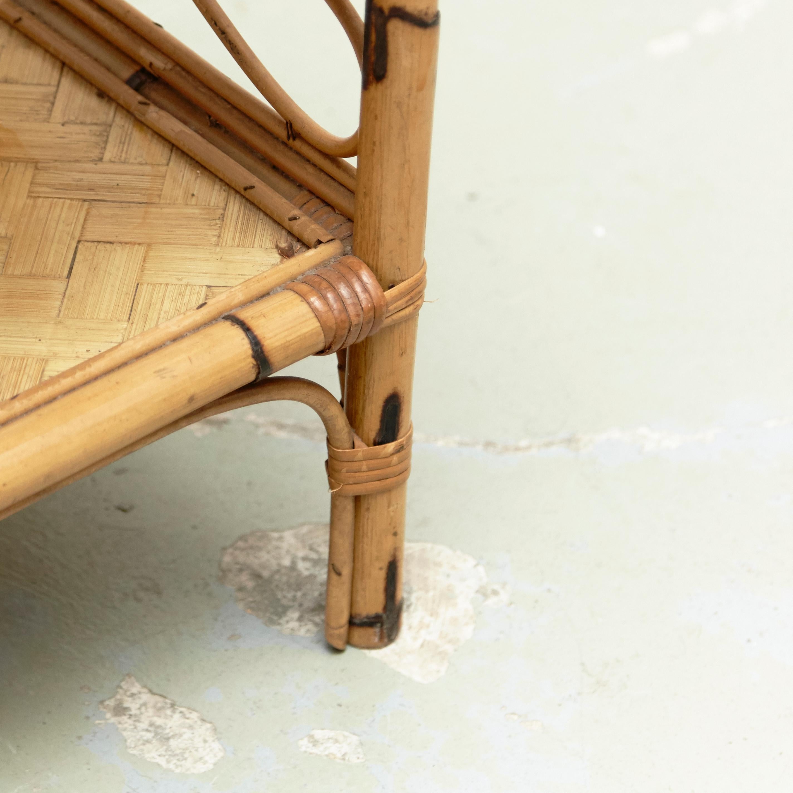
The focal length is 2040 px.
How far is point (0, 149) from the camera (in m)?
0.90
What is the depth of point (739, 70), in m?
1.25
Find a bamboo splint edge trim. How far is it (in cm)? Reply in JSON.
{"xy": [138, 106], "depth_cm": 90.2}
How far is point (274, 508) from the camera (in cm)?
99.2
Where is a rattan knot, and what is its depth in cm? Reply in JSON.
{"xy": [344, 301], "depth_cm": 79.5}
